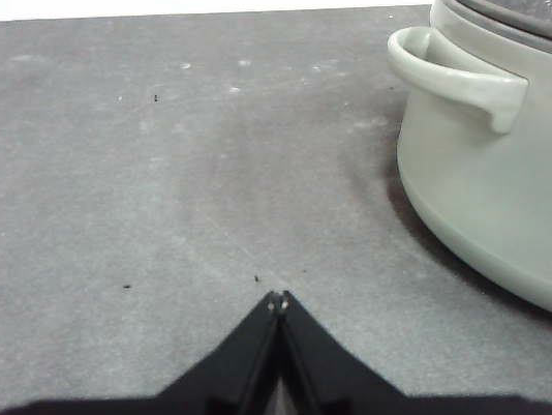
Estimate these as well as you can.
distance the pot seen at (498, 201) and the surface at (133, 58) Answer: 0.457 m.
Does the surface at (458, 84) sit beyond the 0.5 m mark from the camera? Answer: No.
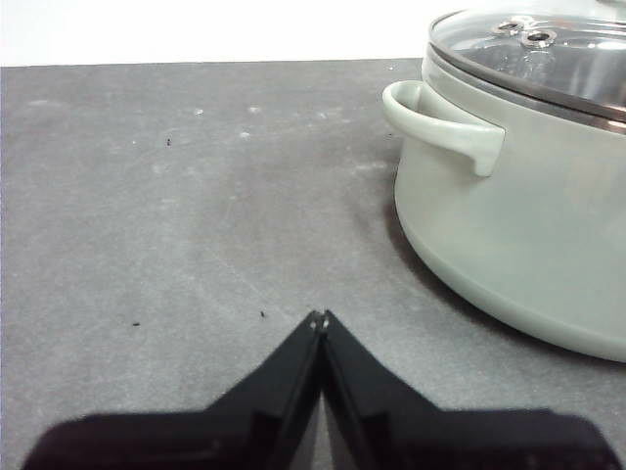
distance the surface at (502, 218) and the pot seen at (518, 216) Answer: 0.009 m.
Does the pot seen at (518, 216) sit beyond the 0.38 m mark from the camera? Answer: No.
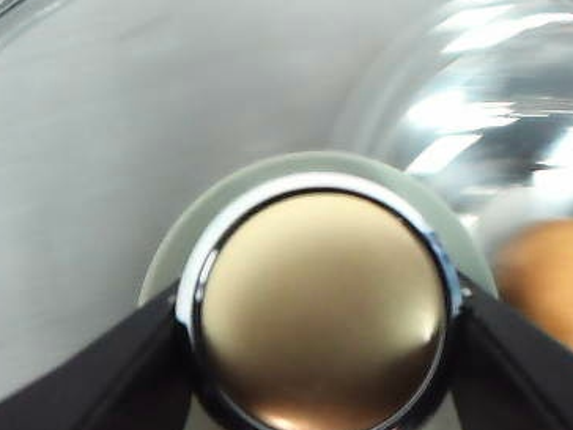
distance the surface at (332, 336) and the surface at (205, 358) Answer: 0.019 m.
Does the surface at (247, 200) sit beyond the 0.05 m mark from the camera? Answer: Yes.
